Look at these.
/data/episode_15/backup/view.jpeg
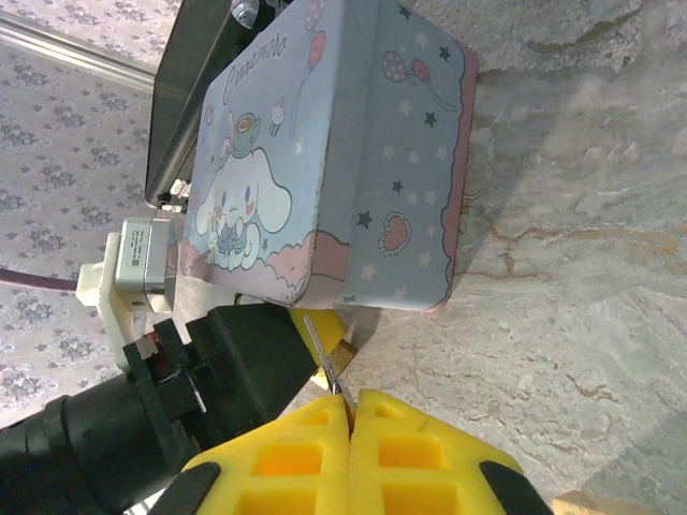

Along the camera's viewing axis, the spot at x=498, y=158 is 17.2 cm out.
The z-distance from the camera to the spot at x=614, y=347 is 12.8 cm.
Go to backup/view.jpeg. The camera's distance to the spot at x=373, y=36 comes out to 15.0 cm.
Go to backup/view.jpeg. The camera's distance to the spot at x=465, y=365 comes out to 17.2 cm.
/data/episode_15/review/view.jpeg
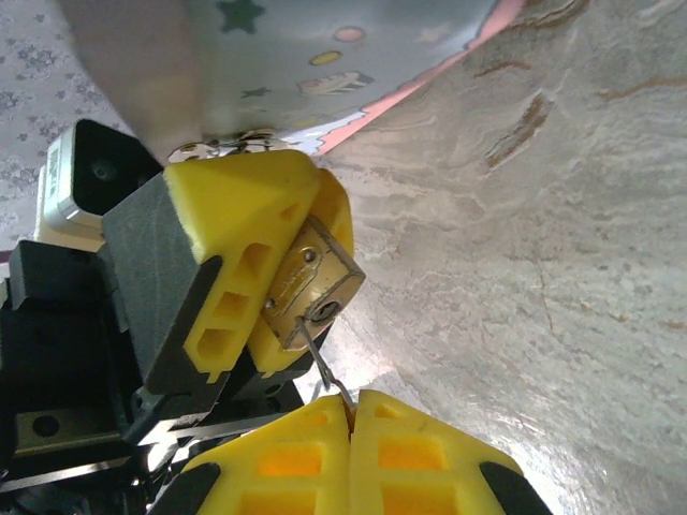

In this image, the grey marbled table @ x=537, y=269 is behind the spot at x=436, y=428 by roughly 2.9 cm.
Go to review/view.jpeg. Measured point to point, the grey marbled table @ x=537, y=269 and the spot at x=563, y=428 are 4.2 cm apart.
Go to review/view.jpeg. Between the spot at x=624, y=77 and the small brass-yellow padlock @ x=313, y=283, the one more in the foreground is the spot at x=624, y=77.
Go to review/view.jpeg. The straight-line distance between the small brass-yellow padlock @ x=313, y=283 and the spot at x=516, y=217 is 5.4 cm.
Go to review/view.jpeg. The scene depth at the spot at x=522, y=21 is 9.0 cm.
